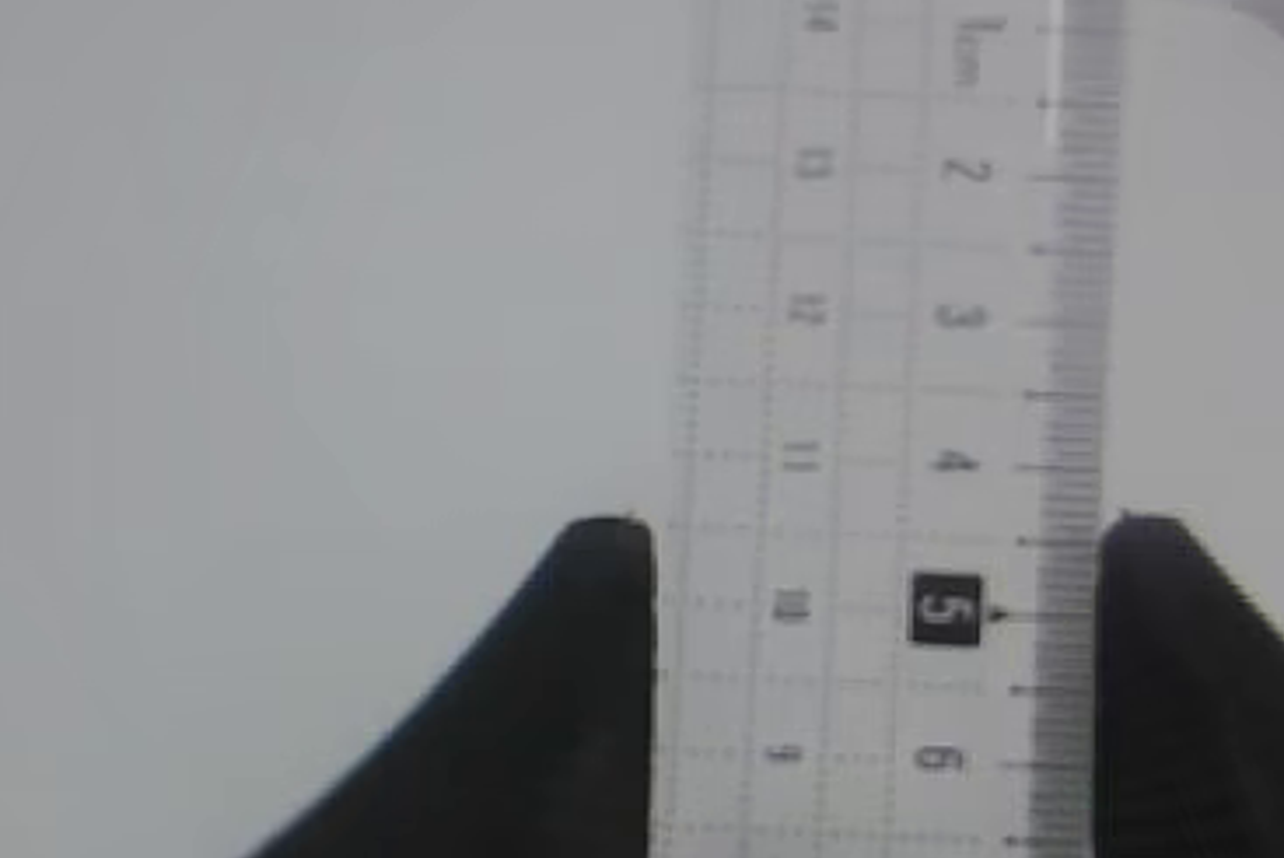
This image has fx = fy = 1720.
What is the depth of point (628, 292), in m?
0.53
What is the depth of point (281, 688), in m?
0.36
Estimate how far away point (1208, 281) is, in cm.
64.9
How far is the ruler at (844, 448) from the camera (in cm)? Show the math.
Real size ≈ 2.9 cm
Edges: (677, 436), (1099, 467)
Apparent size = sqrt((1099 - 677)^2 + (467 - 436)^2) = 423 px
Distance = focal length * real size / apparent size = 1720 * 2.9 / 423 = 11.8 cm
